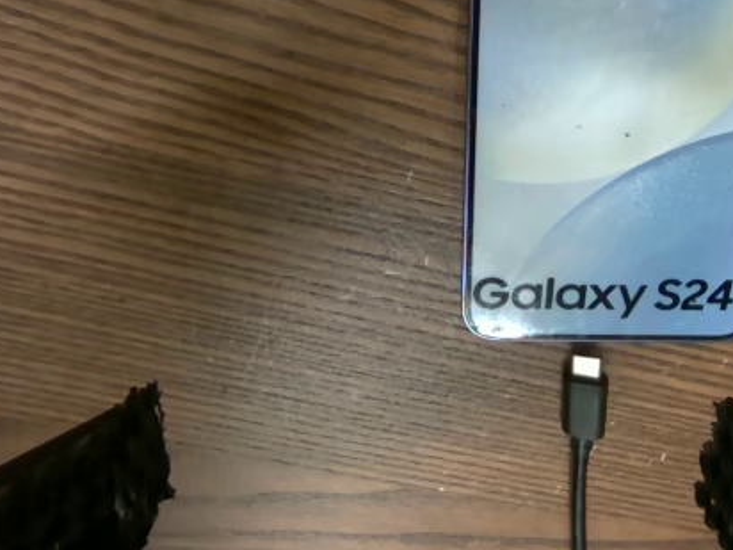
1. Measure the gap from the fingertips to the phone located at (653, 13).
3.6 in
